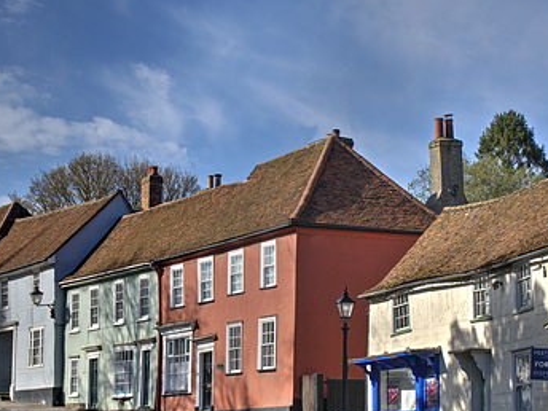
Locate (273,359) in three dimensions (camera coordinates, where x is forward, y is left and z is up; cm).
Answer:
(3906, 3, -543)

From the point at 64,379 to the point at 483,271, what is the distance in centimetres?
2577

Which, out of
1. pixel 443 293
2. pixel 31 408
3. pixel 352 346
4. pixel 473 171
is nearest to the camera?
pixel 443 293

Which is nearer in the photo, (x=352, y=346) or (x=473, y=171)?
(x=352, y=346)

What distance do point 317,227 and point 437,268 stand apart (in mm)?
6397

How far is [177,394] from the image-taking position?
43.4m

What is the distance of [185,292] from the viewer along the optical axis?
146 ft

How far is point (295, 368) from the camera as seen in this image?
37798 millimetres

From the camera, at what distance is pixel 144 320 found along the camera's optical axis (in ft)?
152

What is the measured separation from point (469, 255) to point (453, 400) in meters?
4.27

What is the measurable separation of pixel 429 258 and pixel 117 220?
2414 centimetres

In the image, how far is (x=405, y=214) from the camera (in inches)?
1624

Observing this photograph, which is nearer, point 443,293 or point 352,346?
point 443,293

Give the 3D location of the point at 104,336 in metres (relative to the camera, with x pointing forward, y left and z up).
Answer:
(48.65, 7.50, -5.81)

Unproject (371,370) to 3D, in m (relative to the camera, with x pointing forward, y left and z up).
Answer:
(36.19, -3.20, -5.38)

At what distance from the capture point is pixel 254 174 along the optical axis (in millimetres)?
47215

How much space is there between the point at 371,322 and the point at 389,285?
2.07 metres

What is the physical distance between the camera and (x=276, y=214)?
133 feet

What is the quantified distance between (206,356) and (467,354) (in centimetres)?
1407

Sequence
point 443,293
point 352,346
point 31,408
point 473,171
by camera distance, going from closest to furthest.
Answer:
point 443,293 < point 352,346 < point 31,408 < point 473,171

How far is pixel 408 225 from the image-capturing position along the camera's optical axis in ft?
133

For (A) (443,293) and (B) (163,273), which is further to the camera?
(B) (163,273)

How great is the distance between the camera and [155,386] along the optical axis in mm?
44900
